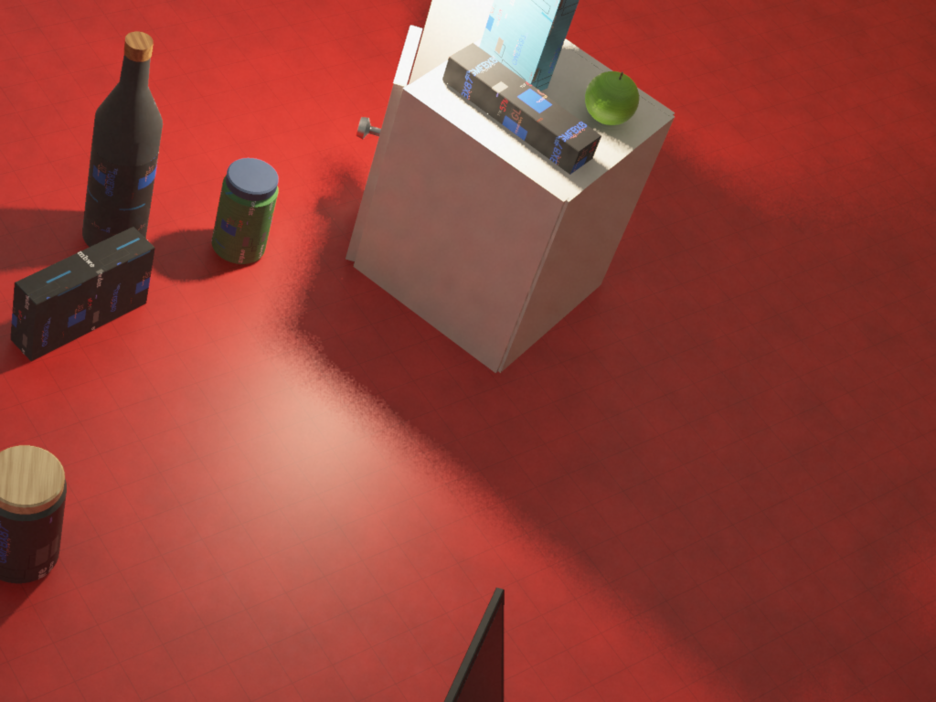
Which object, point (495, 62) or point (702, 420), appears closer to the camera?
point (495, 62)

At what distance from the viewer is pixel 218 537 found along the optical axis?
5.930 ft

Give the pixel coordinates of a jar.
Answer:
[30,513]

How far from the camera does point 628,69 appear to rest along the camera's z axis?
252.2cm

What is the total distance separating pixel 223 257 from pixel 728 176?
76.4cm

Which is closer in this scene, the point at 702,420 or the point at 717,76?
the point at 702,420

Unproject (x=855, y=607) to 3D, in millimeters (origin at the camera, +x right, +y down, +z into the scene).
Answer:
(445, 295, 1956)

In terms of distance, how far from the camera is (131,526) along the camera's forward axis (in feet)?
5.869

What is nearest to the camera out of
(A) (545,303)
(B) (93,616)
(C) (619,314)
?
(B) (93,616)

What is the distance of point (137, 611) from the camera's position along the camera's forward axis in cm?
172.5

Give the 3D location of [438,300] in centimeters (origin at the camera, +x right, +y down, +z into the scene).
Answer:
(-3.6, -6.1, 205.4)

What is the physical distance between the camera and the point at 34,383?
1.881 meters

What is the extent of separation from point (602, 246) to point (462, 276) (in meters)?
0.196

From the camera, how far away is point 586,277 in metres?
2.119

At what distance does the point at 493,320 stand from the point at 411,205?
0.166 m

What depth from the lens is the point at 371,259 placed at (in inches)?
82.28

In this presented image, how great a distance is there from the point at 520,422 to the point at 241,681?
49.2 centimetres

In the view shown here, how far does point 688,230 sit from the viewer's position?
7.602 ft
